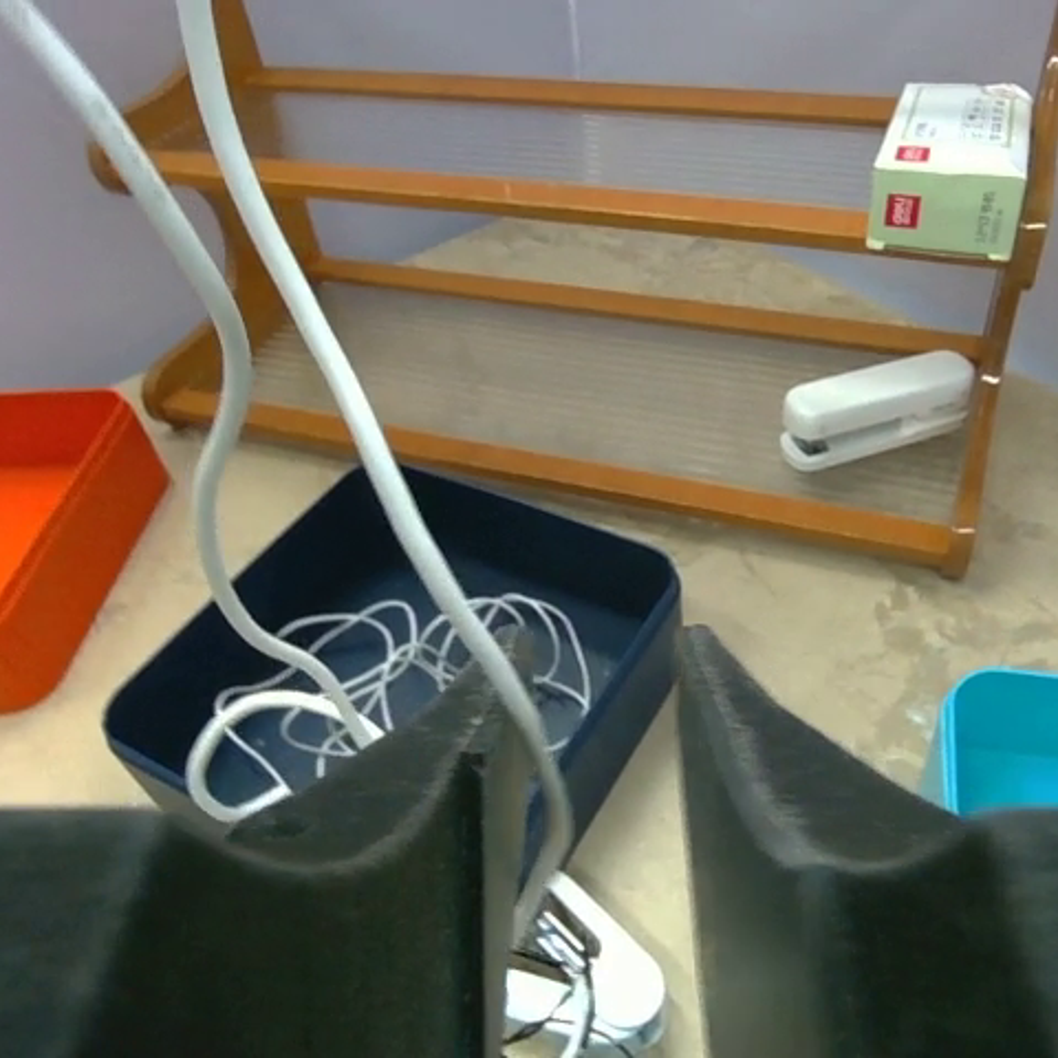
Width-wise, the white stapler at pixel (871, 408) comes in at 4.3 centimetres.
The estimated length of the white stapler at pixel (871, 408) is 10.3 centimetres.
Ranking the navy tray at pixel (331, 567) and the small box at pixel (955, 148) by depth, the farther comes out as the navy tray.
